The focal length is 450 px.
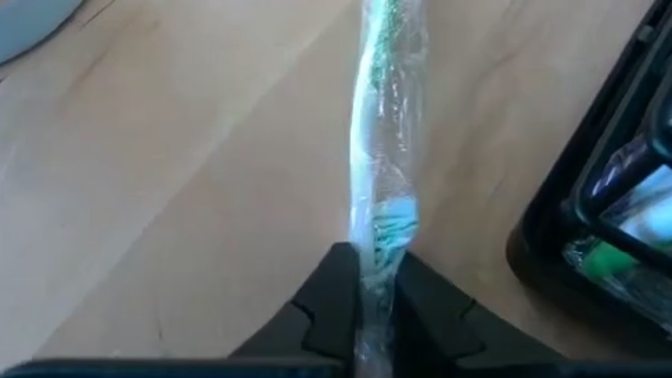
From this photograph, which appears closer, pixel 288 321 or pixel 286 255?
pixel 288 321

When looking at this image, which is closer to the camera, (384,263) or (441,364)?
(441,364)

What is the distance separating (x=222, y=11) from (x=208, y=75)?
2.5cm

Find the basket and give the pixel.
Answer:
(653, 179)

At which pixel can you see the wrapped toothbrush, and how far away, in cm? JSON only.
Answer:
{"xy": [378, 241], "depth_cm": 9.9}

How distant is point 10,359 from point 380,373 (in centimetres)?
8.1

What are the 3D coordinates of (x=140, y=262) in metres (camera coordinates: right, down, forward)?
(-0.047, 0.018, 0.105)

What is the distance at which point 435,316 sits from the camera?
0.230 feet

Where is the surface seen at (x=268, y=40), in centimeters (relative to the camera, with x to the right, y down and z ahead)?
(-2.1, -4.5, 13.5)

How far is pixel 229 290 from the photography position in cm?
10.3

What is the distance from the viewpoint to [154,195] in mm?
113

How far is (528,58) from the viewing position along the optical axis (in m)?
0.131

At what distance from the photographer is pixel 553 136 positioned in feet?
0.392

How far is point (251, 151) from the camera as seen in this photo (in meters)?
0.119

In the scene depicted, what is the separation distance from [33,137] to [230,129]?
0.181ft

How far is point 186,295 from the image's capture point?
0.102 metres

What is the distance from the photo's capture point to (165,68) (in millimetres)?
131
